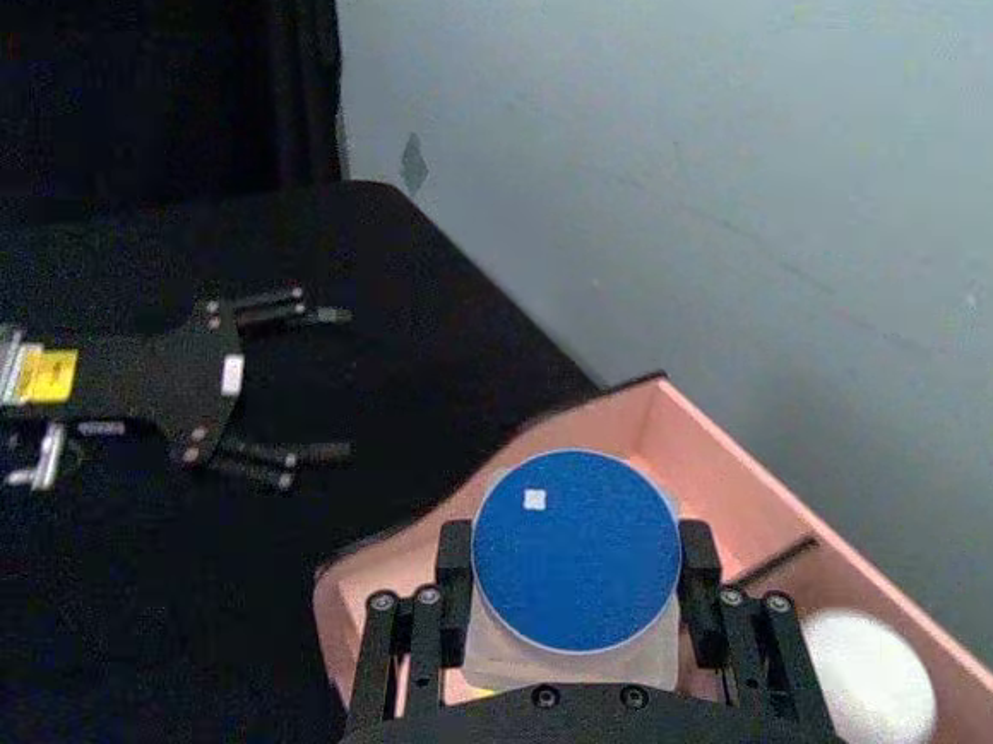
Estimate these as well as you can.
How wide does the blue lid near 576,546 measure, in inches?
about 1.8 inches
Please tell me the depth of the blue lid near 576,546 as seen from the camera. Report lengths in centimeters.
about 14.9 centimeters
